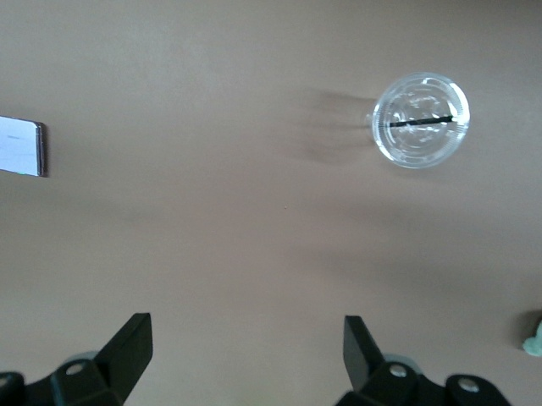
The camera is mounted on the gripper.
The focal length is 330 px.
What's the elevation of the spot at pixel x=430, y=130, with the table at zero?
It's 14.0 centimetres up.
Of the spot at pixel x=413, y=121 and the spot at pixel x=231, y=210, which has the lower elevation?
It's the spot at pixel x=231, y=210.
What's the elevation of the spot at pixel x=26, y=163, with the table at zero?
Its height is 1.7 centimetres.
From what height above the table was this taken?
The camera is at 50.4 centimetres.
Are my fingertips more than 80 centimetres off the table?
no
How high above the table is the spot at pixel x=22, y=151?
Its height is 1.6 centimetres.
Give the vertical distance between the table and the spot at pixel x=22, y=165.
Its height is 1.6 centimetres.
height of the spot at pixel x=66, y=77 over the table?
Its height is 0.0 centimetres.
